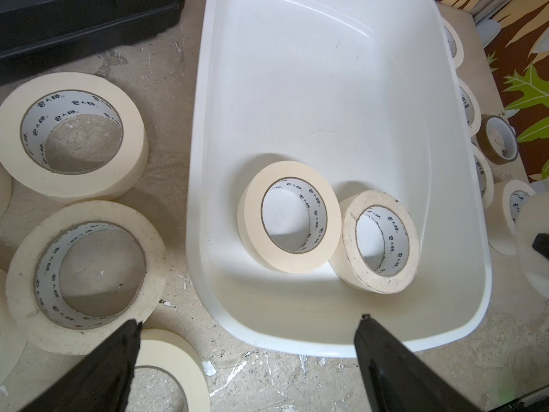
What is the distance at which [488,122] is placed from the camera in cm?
48.8

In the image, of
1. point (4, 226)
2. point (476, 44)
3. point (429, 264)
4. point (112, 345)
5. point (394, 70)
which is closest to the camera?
point (112, 345)

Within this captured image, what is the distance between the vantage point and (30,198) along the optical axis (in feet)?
0.649

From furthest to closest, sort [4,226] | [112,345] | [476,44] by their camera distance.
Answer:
[476,44] > [4,226] > [112,345]

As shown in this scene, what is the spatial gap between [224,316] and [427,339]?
0.184m

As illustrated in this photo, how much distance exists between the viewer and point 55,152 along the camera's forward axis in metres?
0.213

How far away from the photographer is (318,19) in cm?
38.5

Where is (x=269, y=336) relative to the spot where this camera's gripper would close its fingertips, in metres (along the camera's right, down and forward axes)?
(0.005, 0.040, 0.075)

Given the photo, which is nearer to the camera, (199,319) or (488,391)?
(199,319)

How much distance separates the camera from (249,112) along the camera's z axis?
30.3 centimetres

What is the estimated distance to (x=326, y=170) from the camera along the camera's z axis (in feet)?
1.082

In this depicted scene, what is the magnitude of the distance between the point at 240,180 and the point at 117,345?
0.217 metres

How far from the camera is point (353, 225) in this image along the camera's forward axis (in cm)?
28.1

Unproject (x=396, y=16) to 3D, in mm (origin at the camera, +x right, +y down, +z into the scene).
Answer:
(193, -283, 383)

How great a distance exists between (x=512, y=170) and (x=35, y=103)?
0.754 m

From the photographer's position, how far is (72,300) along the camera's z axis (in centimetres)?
19.7

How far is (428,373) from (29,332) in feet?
0.807

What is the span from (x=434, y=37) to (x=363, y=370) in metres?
0.429

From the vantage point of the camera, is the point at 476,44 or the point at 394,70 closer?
the point at 394,70

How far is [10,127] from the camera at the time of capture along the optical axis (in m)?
0.174

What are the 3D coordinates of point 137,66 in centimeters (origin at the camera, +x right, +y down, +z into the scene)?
(-16.6, -15.8, 26.2)

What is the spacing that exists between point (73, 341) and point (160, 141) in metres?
0.192

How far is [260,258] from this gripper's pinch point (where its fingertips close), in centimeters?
14.3

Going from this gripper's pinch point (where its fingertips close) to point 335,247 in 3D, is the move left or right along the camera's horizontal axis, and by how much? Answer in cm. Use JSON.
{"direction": "right", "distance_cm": 7.5}

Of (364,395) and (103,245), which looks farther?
(364,395)

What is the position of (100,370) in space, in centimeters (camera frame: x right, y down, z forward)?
(-5.3, 4.7, 6.6)

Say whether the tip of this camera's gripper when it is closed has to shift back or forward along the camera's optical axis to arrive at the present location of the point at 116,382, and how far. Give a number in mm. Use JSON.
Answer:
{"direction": "back", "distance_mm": 20}
